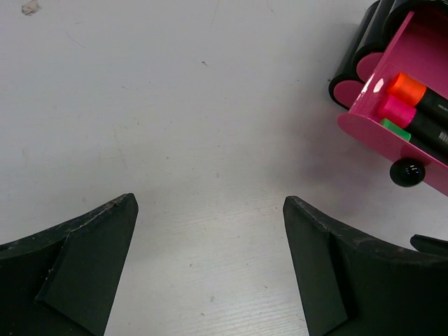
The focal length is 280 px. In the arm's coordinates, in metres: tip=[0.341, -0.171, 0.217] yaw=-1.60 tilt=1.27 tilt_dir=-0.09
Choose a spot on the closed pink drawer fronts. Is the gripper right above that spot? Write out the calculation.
Closed pink drawer fronts: at (350, 91)
Where the gripper would land: (183, 244)
Offset right in the picture ≈ 0.227 m
Offset up in the picture ≈ 0.216 m
Picture right, in the arm's axes = (cos(yaw), sin(yaw)) = (cos(-1.60), sin(-1.60)) = (-0.029, -1.000)
Picture up, in the arm's axes = (-sin(yaw), cos(yaw)) = (1.000, -0.029)
Move = offset right * picture right + offset up * picture up = 0.227 * (-0.029, -1.000) + 0.216 * (1.000, -0.029) = (0.209, -0.233) m
Target = tip + move = (0.341, -0.171) + (0.209, -0.233) = (0.550, -0.404) m
Length of the move = sqrt(0.209^2 + (-0.233)^2) = 0.313 m
Lined up (within 0.02 m)? 0.313 >= 0.02, so no
